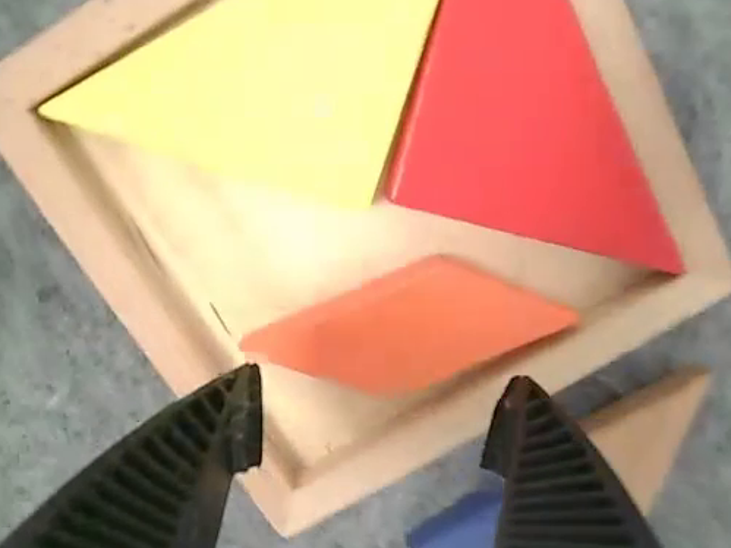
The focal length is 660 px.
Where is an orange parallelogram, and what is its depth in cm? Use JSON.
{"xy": [409, 323], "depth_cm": 14.7}
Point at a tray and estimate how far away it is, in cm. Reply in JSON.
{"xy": [6, 103], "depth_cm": 12.9}
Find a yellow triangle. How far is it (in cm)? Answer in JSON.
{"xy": [277, 71], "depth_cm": 13.1}
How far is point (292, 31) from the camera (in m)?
0.130
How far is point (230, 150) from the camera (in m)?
0.135
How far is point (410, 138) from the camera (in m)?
0.136
